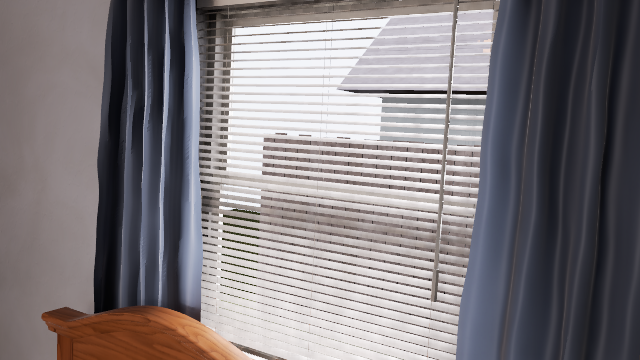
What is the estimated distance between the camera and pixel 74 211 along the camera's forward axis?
178.9 centimetres

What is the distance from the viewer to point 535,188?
956mm

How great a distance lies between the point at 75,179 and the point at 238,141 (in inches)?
26.71

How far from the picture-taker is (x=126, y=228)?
1.591 m

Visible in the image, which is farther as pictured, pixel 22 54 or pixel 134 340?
pixel 22 54

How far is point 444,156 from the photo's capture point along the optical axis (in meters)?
1.126

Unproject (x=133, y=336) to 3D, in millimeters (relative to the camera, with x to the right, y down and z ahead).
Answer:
(-496, 416, 1443)

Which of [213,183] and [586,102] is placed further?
[213,183]

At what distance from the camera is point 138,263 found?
63.42 inches

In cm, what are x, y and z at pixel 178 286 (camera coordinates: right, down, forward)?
(-39.5, 29.7, 151.5)

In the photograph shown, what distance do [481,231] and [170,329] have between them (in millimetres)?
783

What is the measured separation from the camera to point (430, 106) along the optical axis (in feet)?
3.809

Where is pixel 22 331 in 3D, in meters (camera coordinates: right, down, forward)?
(-1.087, 0.554, 1.983)

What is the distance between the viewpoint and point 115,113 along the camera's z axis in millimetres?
1582

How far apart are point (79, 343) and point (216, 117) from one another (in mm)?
770

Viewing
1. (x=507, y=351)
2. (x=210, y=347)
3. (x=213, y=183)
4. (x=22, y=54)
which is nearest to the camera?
(x=507, y=351)

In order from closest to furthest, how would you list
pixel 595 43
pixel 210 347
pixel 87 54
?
1. pixel 595 43
2. pixel 210 347
3. pixel 87 54

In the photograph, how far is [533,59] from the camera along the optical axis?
991 mm

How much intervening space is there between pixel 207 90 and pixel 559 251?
1.019 m

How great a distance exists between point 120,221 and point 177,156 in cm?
33.4

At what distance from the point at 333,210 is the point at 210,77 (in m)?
0.513

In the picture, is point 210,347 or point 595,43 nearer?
point 595,43

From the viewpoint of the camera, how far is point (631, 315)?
0.917 meters
